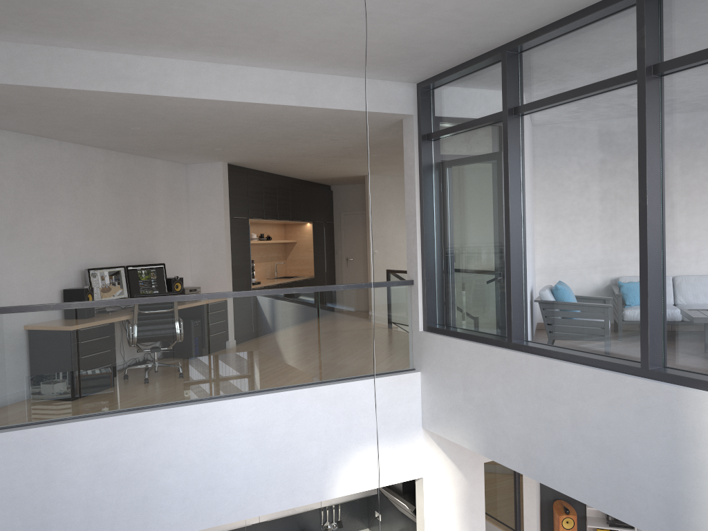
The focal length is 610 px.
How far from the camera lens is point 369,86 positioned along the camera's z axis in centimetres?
569

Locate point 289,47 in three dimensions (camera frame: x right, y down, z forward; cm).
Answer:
(-50, -167, 470)

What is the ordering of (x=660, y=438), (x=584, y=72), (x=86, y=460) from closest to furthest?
(x=660, y=438) < (x=584, y=72) < (x=86, y=460)

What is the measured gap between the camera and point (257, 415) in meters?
5.28

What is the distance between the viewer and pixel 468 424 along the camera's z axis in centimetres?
536

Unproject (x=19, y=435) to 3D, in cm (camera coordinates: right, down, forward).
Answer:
(-244, 124, 447)

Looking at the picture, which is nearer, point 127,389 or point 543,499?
point 127,389

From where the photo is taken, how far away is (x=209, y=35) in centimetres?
438

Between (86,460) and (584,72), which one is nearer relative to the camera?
(584,72)

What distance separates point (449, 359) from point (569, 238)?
5.54ft

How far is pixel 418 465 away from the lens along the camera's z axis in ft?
19.8

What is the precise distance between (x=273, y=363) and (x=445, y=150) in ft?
8.29

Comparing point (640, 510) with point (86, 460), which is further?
point (86, 460)

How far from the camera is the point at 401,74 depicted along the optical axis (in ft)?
18.3

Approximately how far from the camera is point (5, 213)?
603cm

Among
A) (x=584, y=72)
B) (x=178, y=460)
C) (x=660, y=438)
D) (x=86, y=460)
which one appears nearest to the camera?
(x=660, y=438)

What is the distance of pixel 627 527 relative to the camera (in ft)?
27.2

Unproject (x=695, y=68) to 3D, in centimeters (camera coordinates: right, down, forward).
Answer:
(197, -113, 353)

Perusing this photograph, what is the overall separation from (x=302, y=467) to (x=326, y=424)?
1.38 feet

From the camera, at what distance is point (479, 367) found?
5.18m

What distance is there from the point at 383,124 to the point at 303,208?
213 inches

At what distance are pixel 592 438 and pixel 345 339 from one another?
239 cm

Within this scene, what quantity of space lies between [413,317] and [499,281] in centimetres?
118
